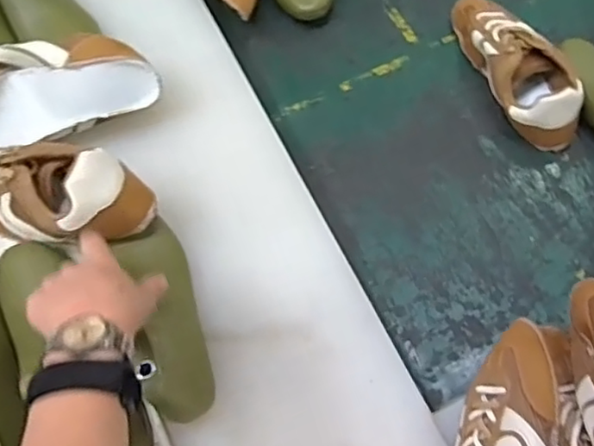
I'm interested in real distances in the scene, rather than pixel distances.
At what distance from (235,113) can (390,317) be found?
300 mm

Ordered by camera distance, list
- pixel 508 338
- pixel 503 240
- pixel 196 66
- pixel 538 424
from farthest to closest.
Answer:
1. pixel 196 66
2. pixel 503 240
3. pixel 508 338
4. pixel 538 424

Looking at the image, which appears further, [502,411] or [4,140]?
[4,140]

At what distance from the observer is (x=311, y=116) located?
0.779 metres

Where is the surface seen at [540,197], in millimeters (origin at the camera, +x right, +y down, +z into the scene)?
(288, -31, 676)

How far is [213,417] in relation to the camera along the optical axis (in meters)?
0.606

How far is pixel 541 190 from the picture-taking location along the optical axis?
26.77 inches

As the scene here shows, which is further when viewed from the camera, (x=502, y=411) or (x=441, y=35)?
(x=441, y=35)

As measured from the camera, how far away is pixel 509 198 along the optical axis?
0.686m

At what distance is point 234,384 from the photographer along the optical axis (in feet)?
2.002

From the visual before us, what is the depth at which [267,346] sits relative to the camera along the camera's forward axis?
61.2cm

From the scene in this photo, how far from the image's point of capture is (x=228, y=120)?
29.27 inches

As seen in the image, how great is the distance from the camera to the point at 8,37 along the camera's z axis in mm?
821

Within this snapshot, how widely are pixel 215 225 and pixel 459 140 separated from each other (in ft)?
0.989

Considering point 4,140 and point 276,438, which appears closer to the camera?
point 276,438

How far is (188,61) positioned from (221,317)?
33.7cm

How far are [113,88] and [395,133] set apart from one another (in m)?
0.311

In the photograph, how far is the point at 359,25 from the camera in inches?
32.74

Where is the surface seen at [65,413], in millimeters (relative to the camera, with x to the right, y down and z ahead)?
(-136, 117, 412)

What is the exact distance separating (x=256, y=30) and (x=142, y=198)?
327 mm

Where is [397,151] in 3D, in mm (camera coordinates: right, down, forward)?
(125, -87, 732)

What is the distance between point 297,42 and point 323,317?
40.6 centimetres

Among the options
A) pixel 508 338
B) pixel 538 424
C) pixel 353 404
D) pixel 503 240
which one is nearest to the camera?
pixel 538 424
